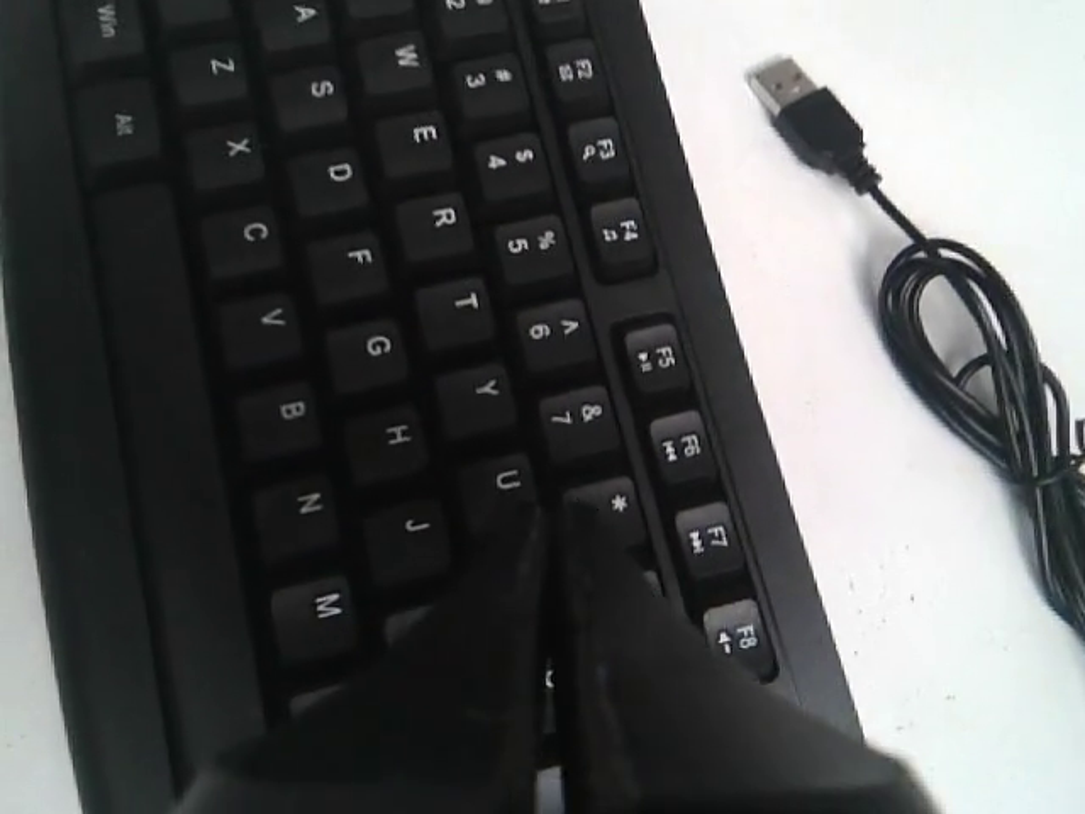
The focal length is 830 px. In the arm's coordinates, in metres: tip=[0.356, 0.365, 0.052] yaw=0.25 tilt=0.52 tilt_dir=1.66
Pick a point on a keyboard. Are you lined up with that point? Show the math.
Keyboard: pixel (363, 275)
Going straight down, the gripper lands at: (525, 581)
Gap right in the image ≈ -0.034 m
Gap up in the image ≈ 0.060 m
Image right, in the arm's axes = (cos(yaw), sin(yaw)) = (cos(0.25), sin(0.25)) = (0.969, 0.247)
Image up, in the arm's axes = (-sin(yaw), cos(yaw)) = (-0.247, 0.969)
Move = gap right · image right + gap up · image up = -0.034 · (0.969, 0.247) + 0.060 · (-0.247, 0.969) = (-0.048, 0.050) m
Goal = tip + move = (0.356, 0.365) + (-0.048, 0.050) = (0.308, 0.415) m
Length of the move = √((-0.048)² + 0.050²) = 0.069 m
Lined up (within 0.02 m)? 0.069 ≥ 0.02, so no
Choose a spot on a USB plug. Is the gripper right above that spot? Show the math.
USB plug: pixel (811, 119)
Going straight down, the gripper lands at: (525, 581)
Gap right in the image ≈ 0.070 m
Gap up in the image ≈ 0.109 m
Image right, in the arm's axes = (cos(yaw), sin(yaw)) = (cos(0.25), sin(0.25)) = (0.969, 0.247)
Image up, in the arm's axes = (-sin(yaw), cos(yaw)) = (-0.247, 0.969)
Move = gap right · image right + gap up · image up = 0.070 · (0.969, 0.247) + 0.109 · (-0.247, 0.969) = (0.041, 0.123) m
Goal = tip + move = (0.356, 0.365) + (0.041, 0.123) = (0.397, 0.488) m
Length of the move = √(0.041² + 0.123²) = 0.130 m
Lined up (within 0.02 m)? 0.130 ≥ 0.02, so no
